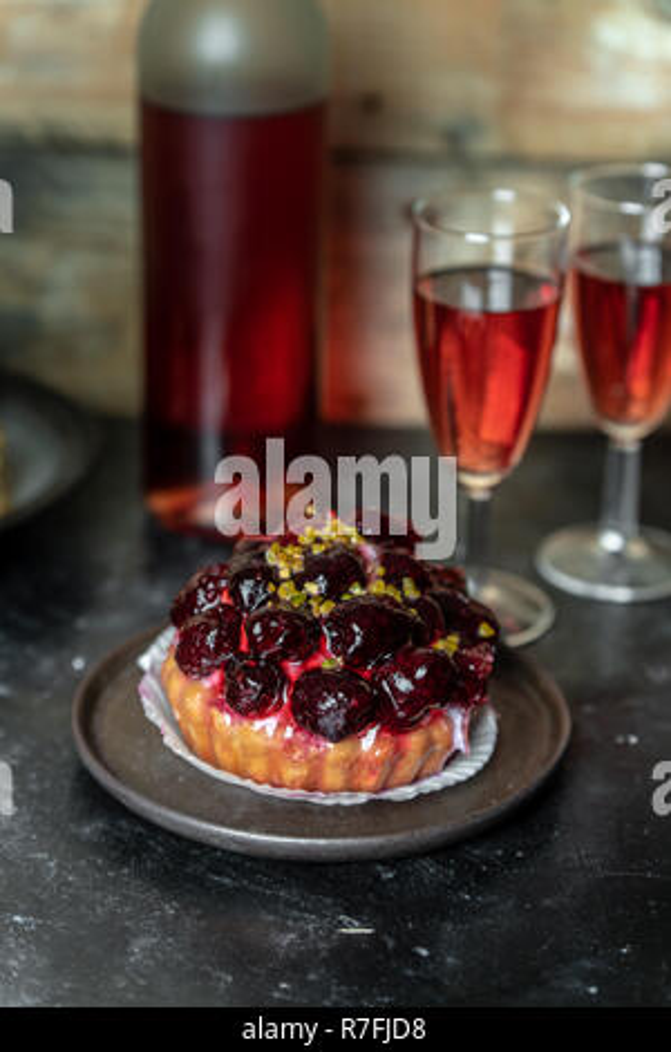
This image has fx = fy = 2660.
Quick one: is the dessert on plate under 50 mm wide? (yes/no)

no

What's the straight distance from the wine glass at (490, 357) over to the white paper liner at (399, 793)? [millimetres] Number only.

181

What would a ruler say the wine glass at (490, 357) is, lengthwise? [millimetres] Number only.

163

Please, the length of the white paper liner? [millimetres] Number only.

110

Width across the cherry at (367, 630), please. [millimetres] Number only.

21

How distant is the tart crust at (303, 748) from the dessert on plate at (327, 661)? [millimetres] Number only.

28

